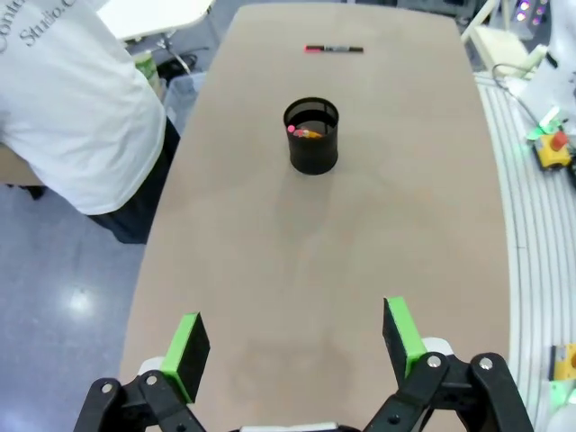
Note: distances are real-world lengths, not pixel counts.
Between point (446, 108) and point (328, 283), the distance is 42cm.
The vector from point (428, 104) to point (319, 337) has a length of 48cm.
Comparing point (517, 155) with point (319, 337), the nearer to the camera is point (319, 337).
For point (349, 267) versus point (251, 72), the deeper object is point (251, 72).
Point (446, 108) has a depth from the camera of 57cm.
Point (328, 283) lies at roughly 47cm from the camera.
By my estimate, point (428, 104) is 58cm from the camera.
